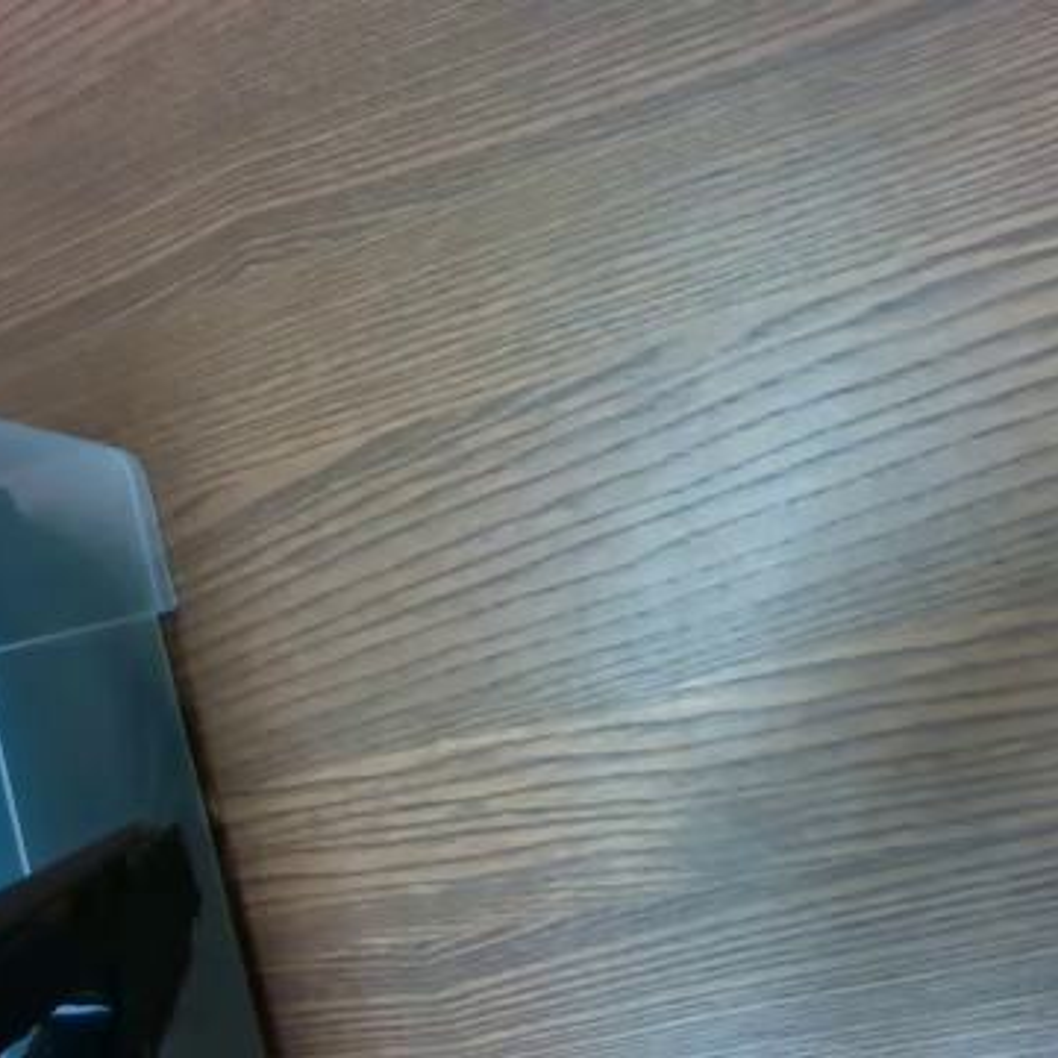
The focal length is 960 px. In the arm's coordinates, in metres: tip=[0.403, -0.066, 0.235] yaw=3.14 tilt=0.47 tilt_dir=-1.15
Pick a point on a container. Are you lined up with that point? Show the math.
Container: pixel (7, 648)
Going straight down, the gripper lands at: (781, 622)
Offset right in the picture: about -0.239 m
Offset up in the picture: about -0.005 m
Picture right, in the arm's axes = (cos(yaw), sin(yaw)) = (cos(3.14), sin(3.14)) = (-1.000, 0.002)
Picture up, in the arm's axes = (-sin(yaw), cos(yaw)) = (-0.002, -1.000)
Move = offset right * picture right + offset up * picture up = -0.239 * (-1.000, 0.002) + (-0.005) * (-0.002, -1.000) = (0.239, 0.005) m
Goal = tip + move = (0.403, -0.066) + (0.239, 0.005) = (0.642, -0.061) m
Distance to move = sqrt(0.239^2 + 0.005^2) = 0.239 m
Lined up (within 0.02 m)? 0.239 >= 0.02, so no
